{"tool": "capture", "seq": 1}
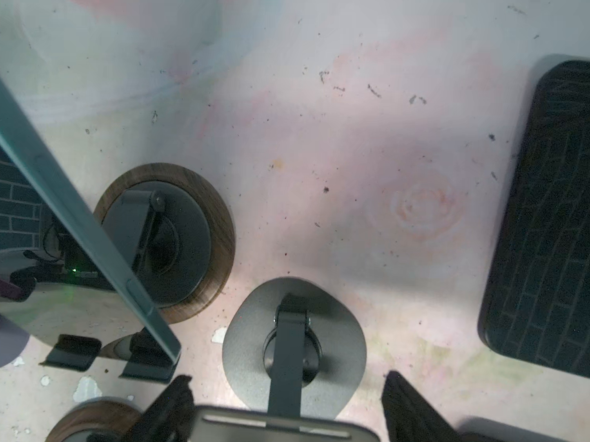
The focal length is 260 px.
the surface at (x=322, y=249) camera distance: 159 mm.
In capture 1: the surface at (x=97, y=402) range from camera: 162 mm.
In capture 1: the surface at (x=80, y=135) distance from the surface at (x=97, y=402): 165 mm.
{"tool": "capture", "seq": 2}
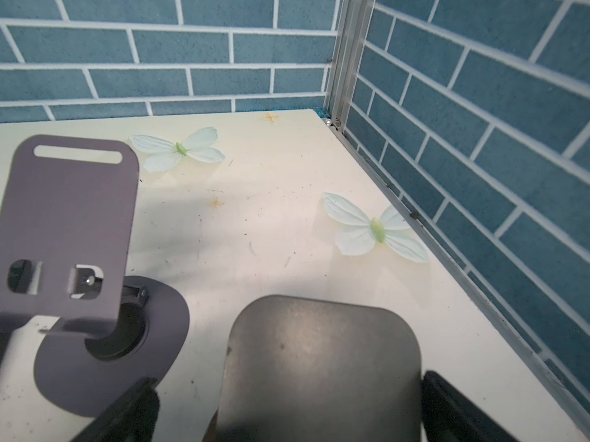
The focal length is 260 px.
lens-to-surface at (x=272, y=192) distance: 286 mm.
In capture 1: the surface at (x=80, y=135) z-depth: 172 mm.
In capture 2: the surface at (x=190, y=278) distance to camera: 199 mm.
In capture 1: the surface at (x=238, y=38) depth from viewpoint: 168 mm.
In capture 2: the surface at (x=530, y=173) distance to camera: 234 mm.
